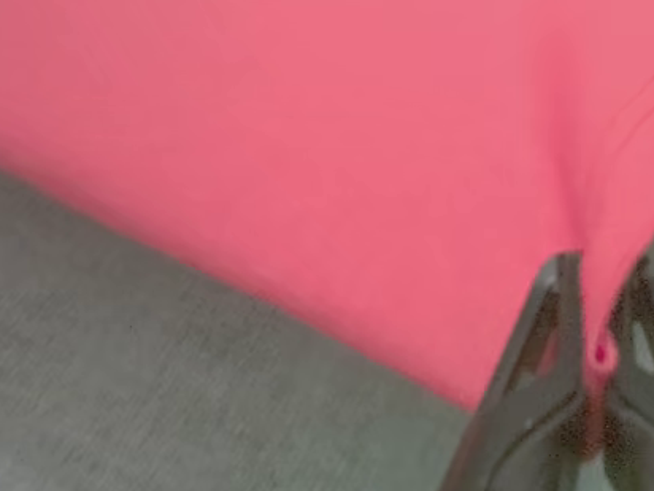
- From where this photo was taken, how far away is the garment seen at x=205, y=40 (cm)?
- 20.4 cm
- does the spot at x=67, y=3 sit closer to the lens than the spot at x=380, y=283 does
Return a boolean.
- False
- Tell me how far into the scene the spot at x=54, y=375 sits, measured from the camera. (Unit: cm)
- 20.2 cm
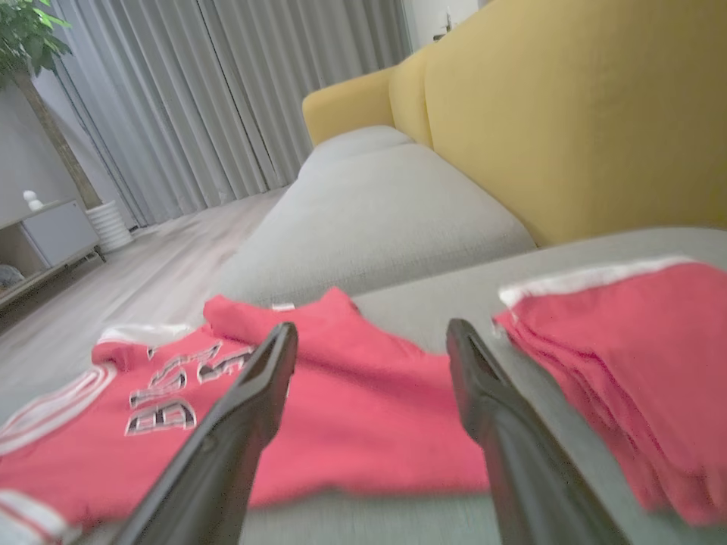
- From where this photo was taken, how far away is the spot at x=60, y=256 (cm)?
- 237.1 cm
- does the spot at x=578, y=166 sit closer to the lens than the garment seen at x=110, y=439 does
Return a boolean.
- False
- Tell me how far into the scene the spot at x=57, y=228 sits, measured from the camera. (Unit: cm)
- 240.0 cm
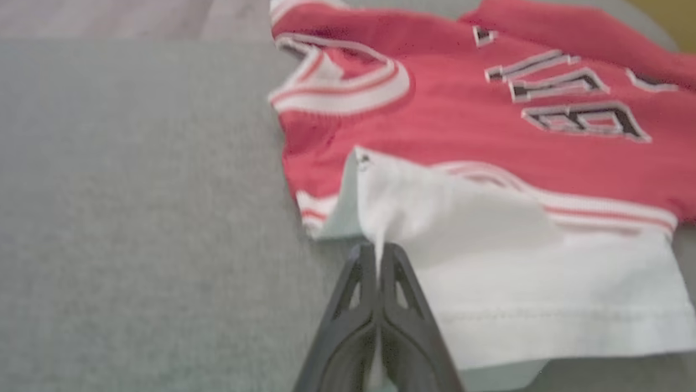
- From where this photo was taken, how far away is the spot at x=677, y=132 (cm)?
- 22.8 cm
- does the spot at x=126, y=296 sit closer to the lens than the jersey seen at x=593, y=154 does
Return a boolean.
- True
- Tell me how far into the scene the spot at x=389, y=11 sits, measured from the camera. (Unit: cm)
- 30.2 cm
